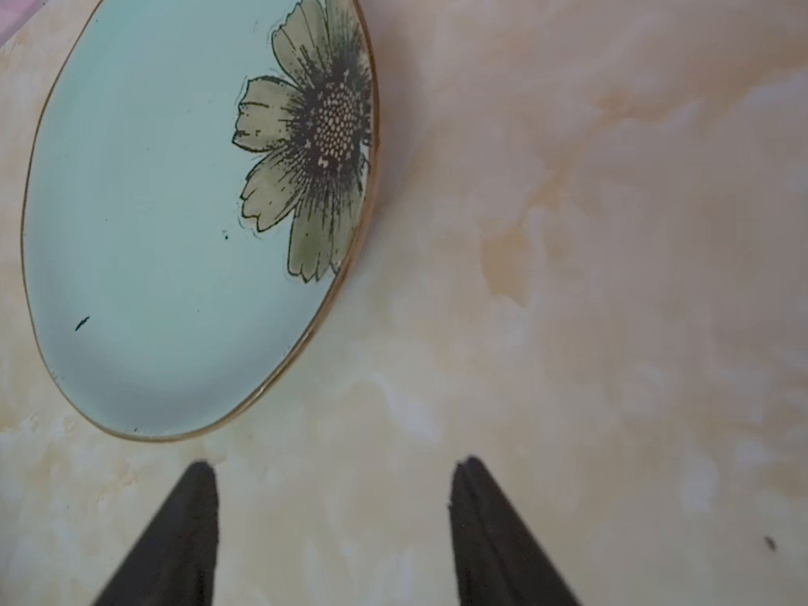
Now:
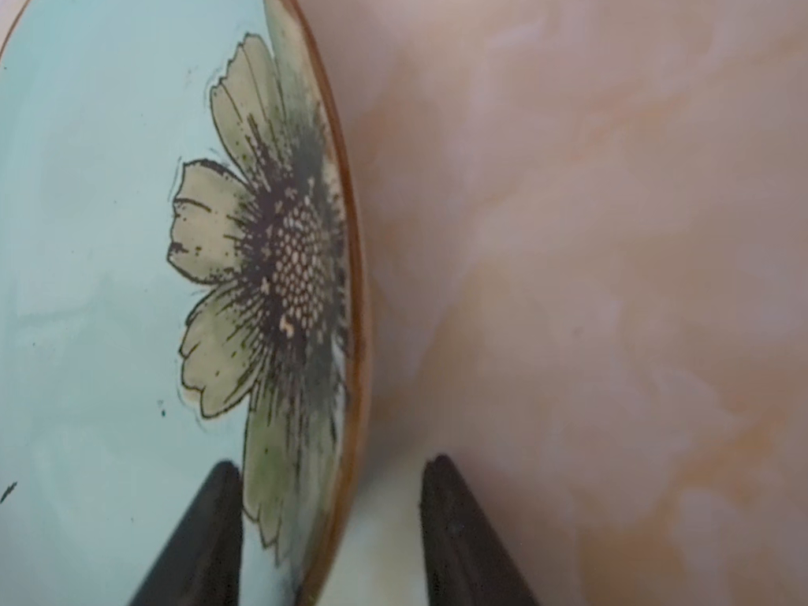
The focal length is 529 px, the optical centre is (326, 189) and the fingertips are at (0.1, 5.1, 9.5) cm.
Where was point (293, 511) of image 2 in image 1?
[330, 253]
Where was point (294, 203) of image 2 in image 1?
[332, 90]
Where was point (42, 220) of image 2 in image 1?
[120, 131]
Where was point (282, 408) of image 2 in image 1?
[319, 207]
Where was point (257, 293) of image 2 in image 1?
[302, 149]
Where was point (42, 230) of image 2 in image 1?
[119, 138]
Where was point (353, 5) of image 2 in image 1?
out of view
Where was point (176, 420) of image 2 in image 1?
[236, 239]
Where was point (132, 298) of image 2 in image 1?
[199, 173]
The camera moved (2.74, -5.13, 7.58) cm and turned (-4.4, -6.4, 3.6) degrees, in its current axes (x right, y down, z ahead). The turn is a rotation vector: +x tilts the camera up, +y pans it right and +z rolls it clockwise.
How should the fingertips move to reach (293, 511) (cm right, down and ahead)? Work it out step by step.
Same point in image 1: (330, 253)
Lens distortion: small
With the camera's turn undone = (330, 253) rotated by (4.4, 6.4, -3.6) degrees = (392, 210)
Parallax in y = 210 - 511 = -301 px
Pixels from centre = 210 - 189 = 21 px
Depth = (focal length * move down - pixels from centre * move ahead) / parallax = (529 * (-5.13) - 21 * 7.58) / (-301) = (-2713.77 - 159.18) / (-301) = -2872.95 / (-301) = 9.5 cm
Right of the camera ≈ -0.6 cm
Down from the camera ≈ 5.4 cm
Offset = (right, down, depth) - fingertips = (-0.6, 5.4, 9.5) - (0.1, 5.1, 9.5) = (-0.7, 0.3, 0.0) cm
Between the fingers? yes
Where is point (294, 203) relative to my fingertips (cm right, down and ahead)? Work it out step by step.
Same point in image 1: (332, 90)
Lens distortion: small, but non-square pixels can throw off triangulation
Estimated depth ≈ 11.1 cm
Right of the camera = (x - centre x) * depth / focal length = (294 - 326) * 11.1 / 529 = -0.7 cm
Down from the camera = (y - centre y) * depth / focal length = (203 - 189) * 11.1 / 529 = 0.3 cm
Offset = (right, down, depth) - fingertips = (-0.7, 0.3, 11.1) - (0.1, 5.1, 9.5) = (-0.8, -4.8, 1.6) cm
Between the fingers? no
